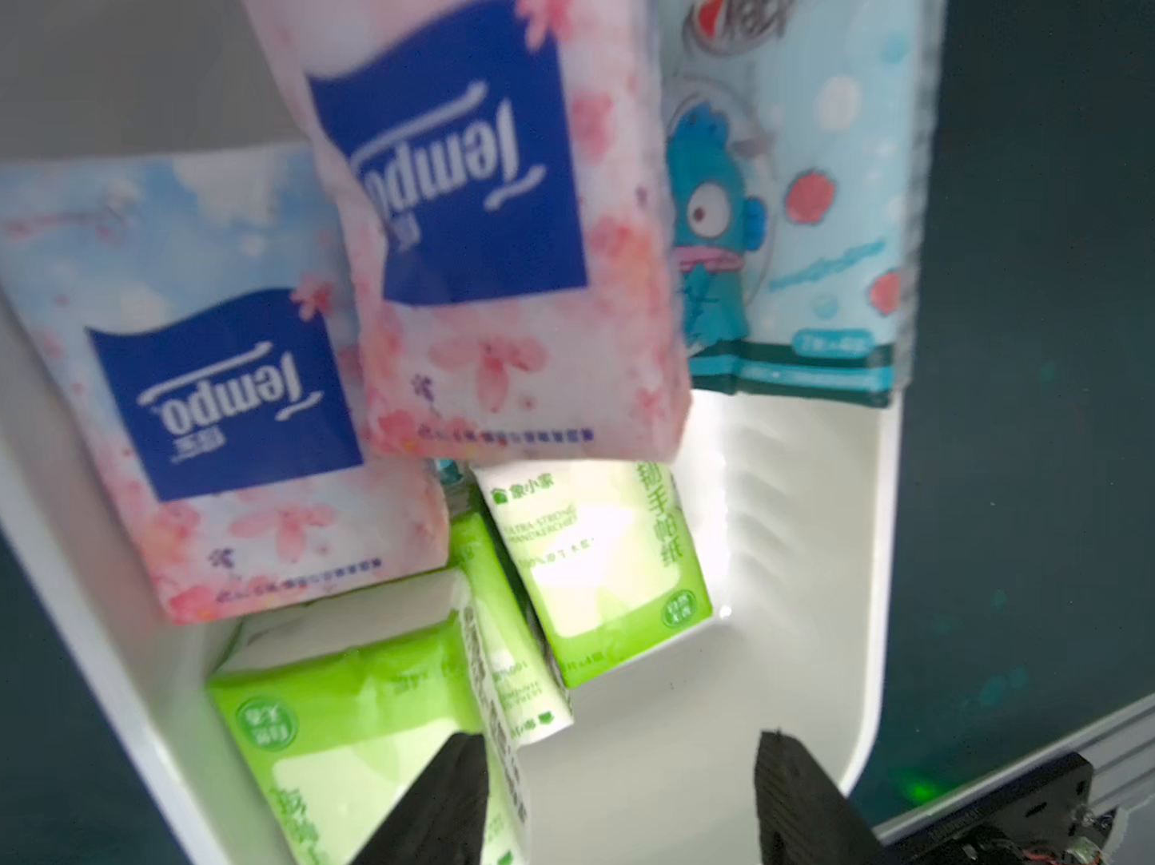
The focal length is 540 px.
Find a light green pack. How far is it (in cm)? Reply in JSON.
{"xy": [592, 521], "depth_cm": 13.8}
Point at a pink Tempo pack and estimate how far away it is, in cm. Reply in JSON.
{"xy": [480, 121], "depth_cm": 6.3}
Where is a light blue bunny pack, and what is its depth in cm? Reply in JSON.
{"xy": [800, 85], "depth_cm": 8.1}
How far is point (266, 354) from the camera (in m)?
0.084
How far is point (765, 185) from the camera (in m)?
0.088
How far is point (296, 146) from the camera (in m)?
0.078
